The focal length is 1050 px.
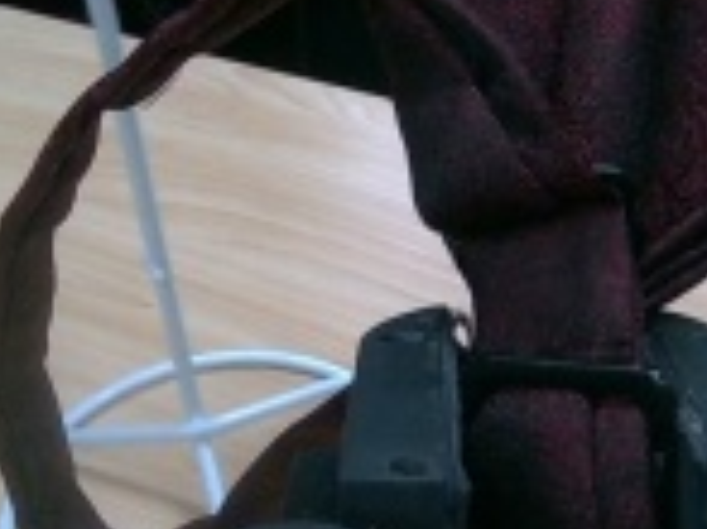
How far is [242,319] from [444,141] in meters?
0.319

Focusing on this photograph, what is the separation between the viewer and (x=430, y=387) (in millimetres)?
88

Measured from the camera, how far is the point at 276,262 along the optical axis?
0.441 meters

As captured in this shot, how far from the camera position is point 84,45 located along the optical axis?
2.076 ft

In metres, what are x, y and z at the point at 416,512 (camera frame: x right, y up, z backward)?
(0.005, -0.018, -0.074)

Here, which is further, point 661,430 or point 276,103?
point 276,103

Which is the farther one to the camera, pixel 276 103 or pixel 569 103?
pixel 276 103

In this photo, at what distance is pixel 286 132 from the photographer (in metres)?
0.531

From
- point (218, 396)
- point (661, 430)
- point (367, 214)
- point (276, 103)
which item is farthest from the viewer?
point (276, 103)

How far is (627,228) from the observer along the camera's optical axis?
94 millimetres

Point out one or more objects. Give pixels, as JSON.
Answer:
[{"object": "bow tie", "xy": [622, 84]}]

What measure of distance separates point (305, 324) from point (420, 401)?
321mm

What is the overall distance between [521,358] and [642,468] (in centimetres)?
1.5

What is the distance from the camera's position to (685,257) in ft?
0.313

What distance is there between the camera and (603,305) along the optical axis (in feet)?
0.300

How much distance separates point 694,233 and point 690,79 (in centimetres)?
1.4

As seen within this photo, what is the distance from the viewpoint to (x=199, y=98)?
0.568 meters

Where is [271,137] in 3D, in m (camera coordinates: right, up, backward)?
(-0.038, 0.062, -0.527)
